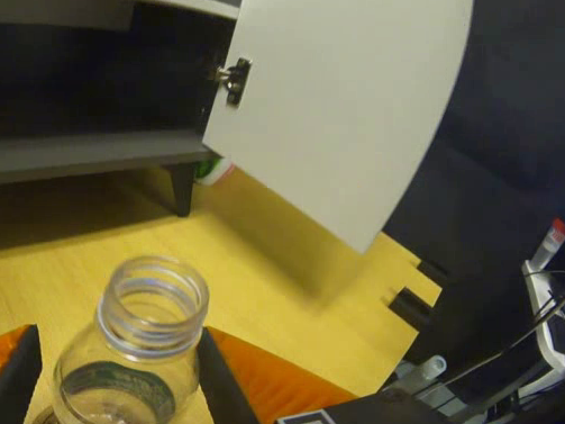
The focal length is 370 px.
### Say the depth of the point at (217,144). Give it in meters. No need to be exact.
The depth is 0.39 m.

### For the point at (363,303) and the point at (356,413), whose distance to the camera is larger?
the point at (363,303)

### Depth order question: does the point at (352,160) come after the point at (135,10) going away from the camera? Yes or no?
No.

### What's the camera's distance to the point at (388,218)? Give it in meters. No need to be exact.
Approximately 0.30 m.

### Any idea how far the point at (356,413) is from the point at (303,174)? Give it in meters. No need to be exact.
Looks like 0.27 m.

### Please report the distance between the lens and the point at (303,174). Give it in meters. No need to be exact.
Approximately 0.34 m.

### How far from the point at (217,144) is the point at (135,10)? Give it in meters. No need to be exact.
Looks like 0.32 m.

